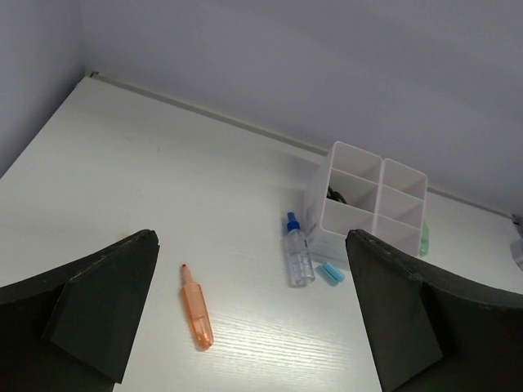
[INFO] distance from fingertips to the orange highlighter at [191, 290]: 30.8 centimetres.
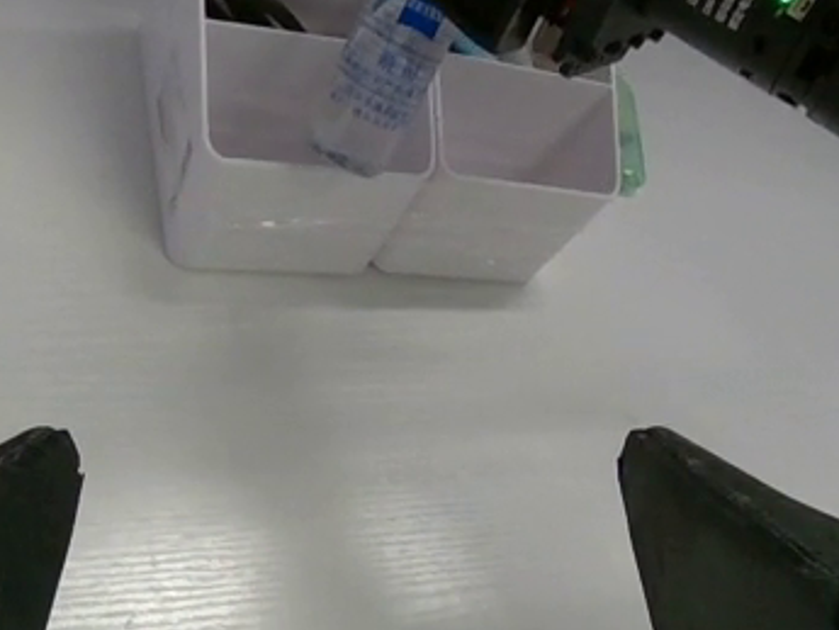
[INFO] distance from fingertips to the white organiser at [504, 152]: 31.3 centimetres.
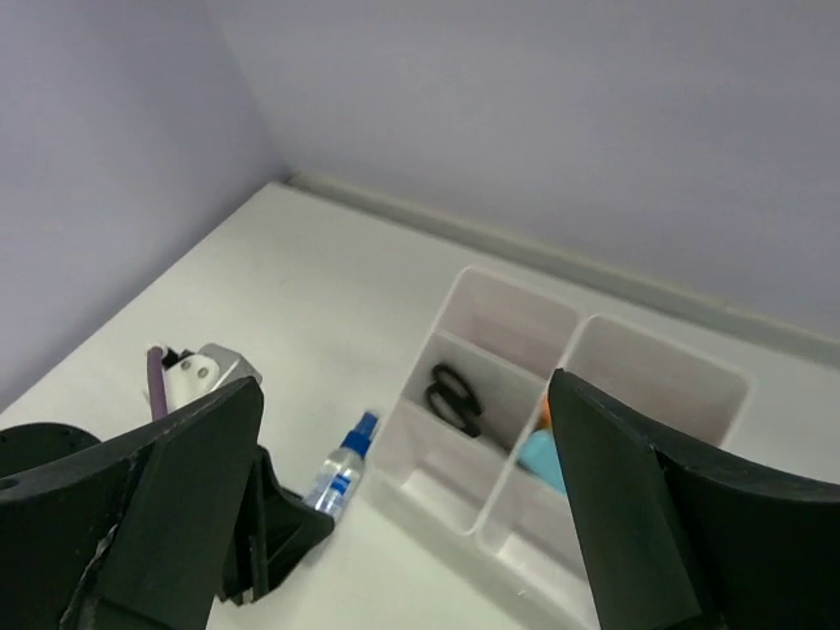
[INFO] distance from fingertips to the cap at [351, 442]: 31.1 centimetres.
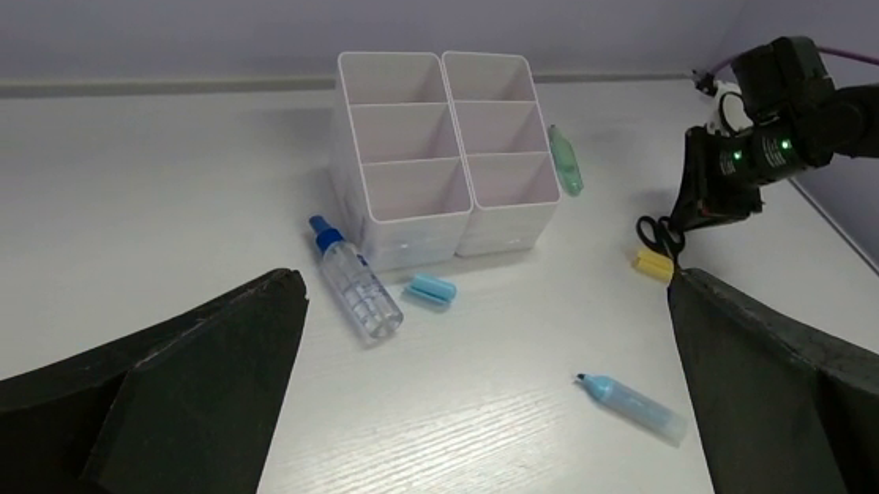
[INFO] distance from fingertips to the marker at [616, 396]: 41.3 centimetres.
